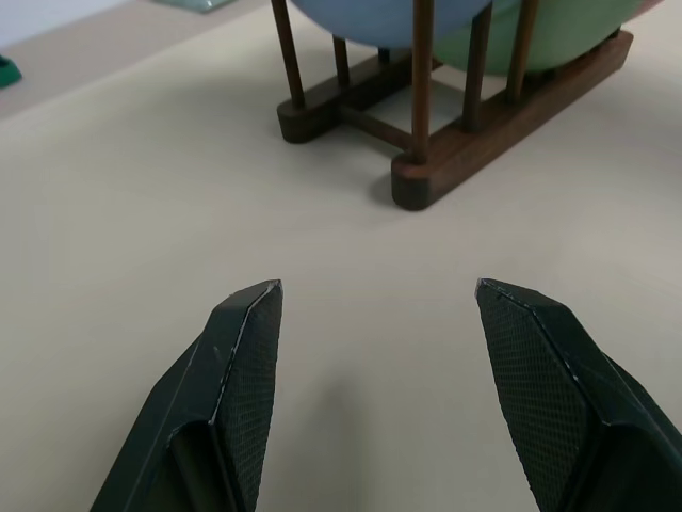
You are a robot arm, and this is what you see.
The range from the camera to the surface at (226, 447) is 2.4 inches.
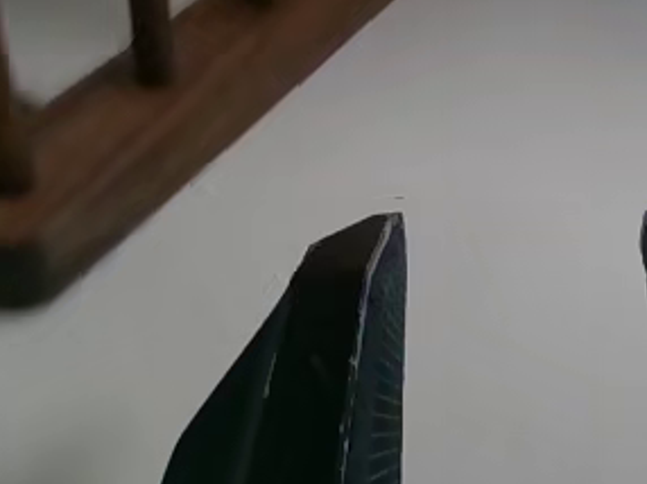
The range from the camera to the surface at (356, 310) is 3.0 inches.
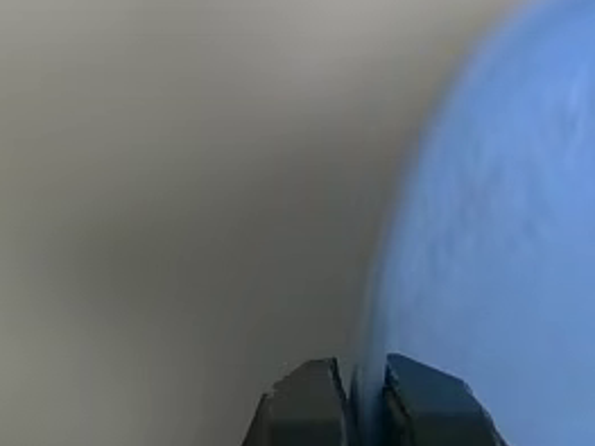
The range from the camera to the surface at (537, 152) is 5.6 inches.
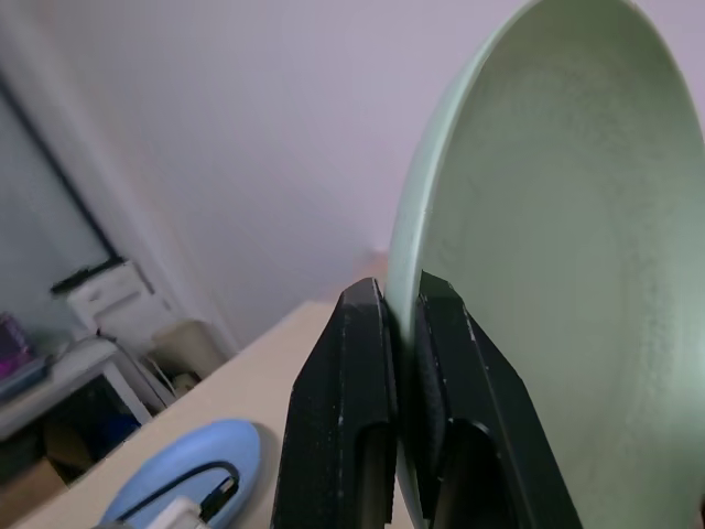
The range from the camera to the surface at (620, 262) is 6.8 inches.
